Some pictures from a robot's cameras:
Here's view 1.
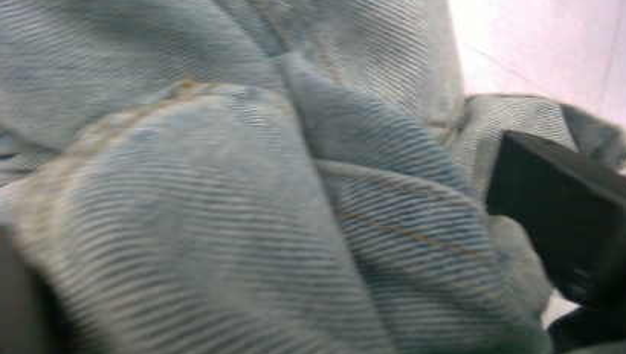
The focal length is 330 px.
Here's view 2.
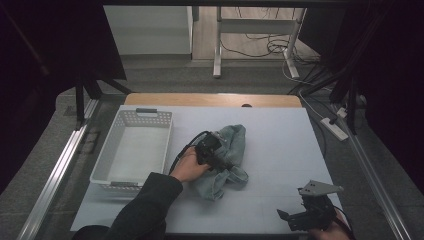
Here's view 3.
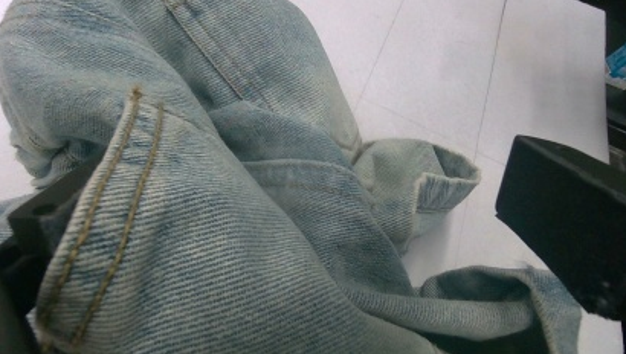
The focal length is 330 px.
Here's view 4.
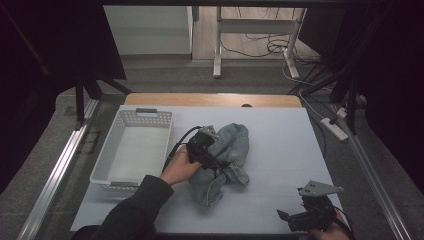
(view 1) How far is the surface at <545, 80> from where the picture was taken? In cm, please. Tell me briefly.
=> I'd estimate 17.3 cm.
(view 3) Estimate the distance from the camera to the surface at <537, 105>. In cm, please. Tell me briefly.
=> I'd estimate 27.3 cm.
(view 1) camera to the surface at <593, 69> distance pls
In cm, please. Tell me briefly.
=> Looks like 18.2 cm.
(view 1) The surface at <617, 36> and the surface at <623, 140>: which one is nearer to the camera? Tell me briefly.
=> The surface at <623, 140> is the nearer one.
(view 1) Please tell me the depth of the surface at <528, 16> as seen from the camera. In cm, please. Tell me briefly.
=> 18.4 cm from the camera.
